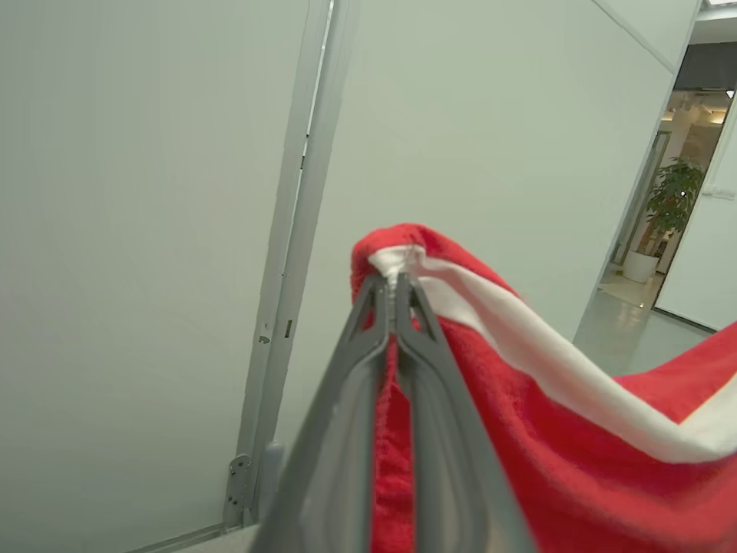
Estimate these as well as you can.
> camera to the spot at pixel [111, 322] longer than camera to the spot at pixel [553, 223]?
nope
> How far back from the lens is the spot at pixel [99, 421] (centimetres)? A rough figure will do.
55
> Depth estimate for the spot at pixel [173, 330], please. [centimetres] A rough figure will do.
56
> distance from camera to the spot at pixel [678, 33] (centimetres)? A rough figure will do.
84
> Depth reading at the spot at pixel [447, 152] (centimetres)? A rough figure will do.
69
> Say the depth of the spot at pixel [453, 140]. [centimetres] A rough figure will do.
69
